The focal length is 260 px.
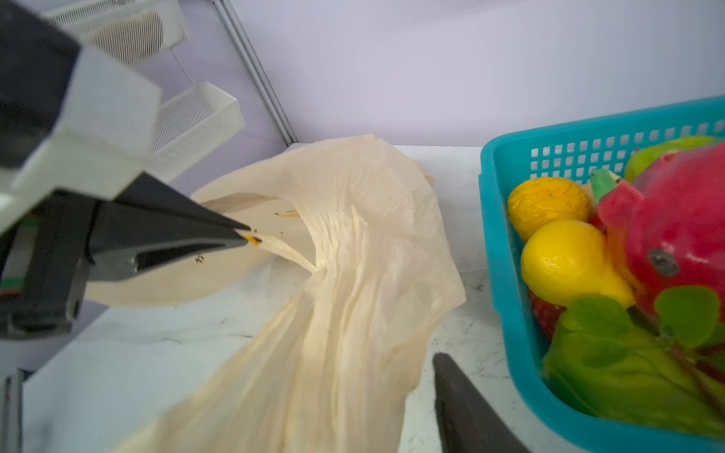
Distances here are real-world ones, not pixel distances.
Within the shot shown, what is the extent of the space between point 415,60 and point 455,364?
48.5 cm

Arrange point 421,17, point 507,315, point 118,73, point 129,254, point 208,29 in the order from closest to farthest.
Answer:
point 118,73
point 129,254
point 507,315
point 421,17
point 208,29

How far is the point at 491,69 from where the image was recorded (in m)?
0.396

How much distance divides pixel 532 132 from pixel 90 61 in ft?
1.094

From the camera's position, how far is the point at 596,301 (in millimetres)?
166

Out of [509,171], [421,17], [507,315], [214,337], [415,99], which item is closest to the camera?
[507,315]

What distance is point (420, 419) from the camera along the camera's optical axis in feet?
0.768

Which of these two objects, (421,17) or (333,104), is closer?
(421,17)

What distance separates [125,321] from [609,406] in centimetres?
65.6

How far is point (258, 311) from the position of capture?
37.9cm

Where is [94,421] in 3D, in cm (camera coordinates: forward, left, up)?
(34.5, 35.3, -24.0)

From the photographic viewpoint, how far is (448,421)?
8.2 centimetres

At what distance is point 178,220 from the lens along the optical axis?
144 mm

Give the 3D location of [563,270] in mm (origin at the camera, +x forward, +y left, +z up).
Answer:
(182, -139, -28)

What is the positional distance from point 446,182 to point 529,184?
181 mm

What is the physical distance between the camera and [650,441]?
0.377 ft

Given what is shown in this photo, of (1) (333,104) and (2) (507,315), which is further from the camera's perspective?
(1) (333,104)

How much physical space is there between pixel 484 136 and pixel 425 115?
0.379 feet

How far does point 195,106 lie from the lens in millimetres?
568

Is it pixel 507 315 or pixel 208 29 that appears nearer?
pixel 507 315

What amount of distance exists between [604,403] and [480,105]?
0.410m

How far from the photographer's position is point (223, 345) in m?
0.359

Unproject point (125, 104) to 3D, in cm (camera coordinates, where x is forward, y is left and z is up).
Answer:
(7.3, 6.8, 3.3)
